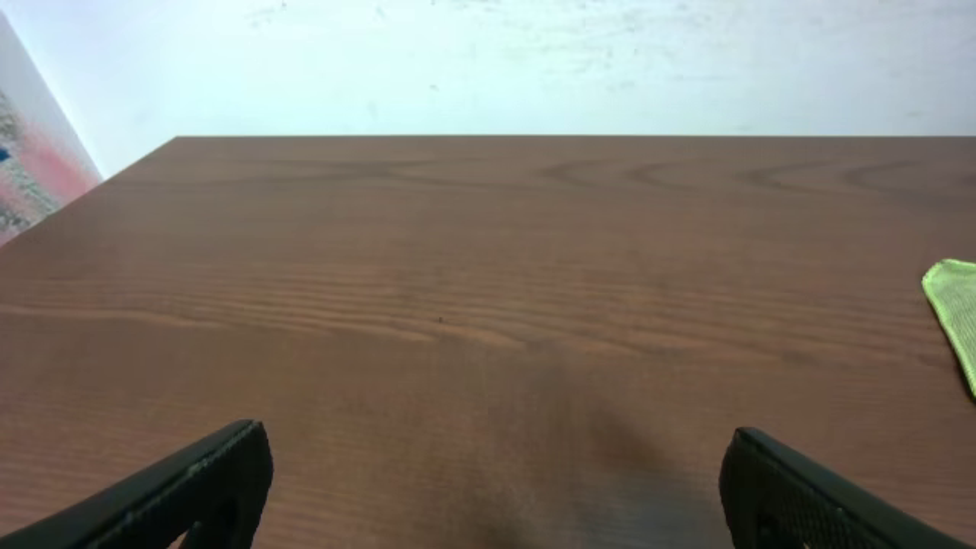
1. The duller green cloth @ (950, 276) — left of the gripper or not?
nope
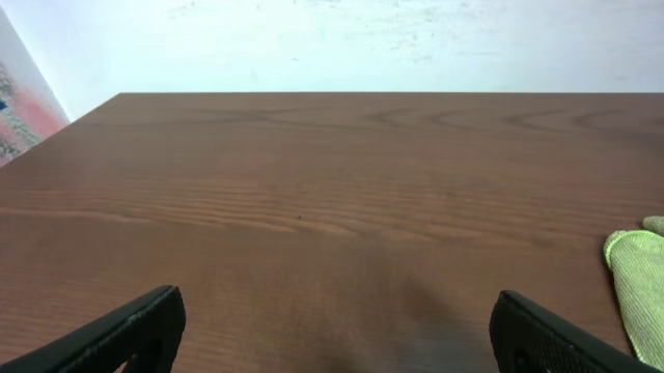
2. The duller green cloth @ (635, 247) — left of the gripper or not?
nope
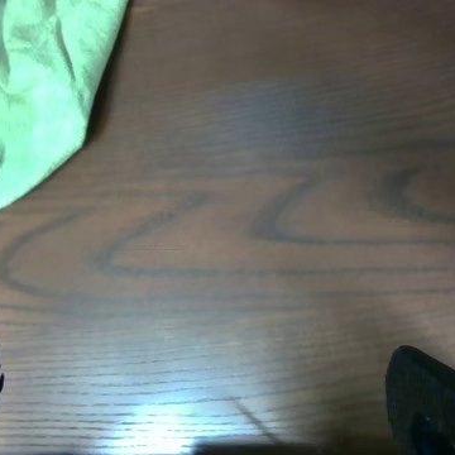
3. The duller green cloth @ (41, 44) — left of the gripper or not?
yep
